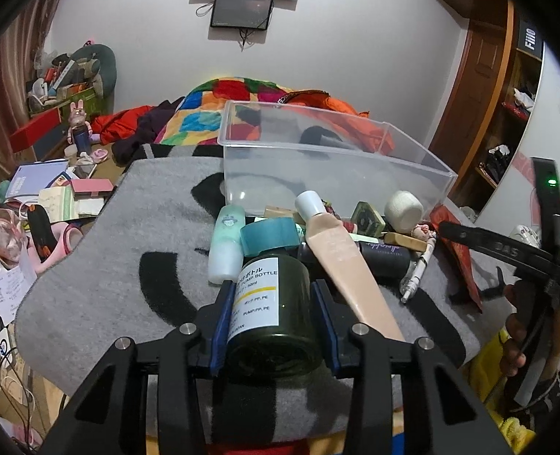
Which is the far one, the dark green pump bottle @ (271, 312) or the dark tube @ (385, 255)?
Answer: The dark tube.
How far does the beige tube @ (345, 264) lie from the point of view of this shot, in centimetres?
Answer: Approximately 14.3 cm.
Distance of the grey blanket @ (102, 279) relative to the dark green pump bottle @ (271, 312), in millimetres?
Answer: Approximately 135 mm.
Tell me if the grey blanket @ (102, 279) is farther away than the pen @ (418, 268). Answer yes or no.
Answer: No.
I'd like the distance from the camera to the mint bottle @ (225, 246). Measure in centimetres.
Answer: Approximately 15.2 cm.
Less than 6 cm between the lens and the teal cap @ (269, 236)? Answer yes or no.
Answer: No.
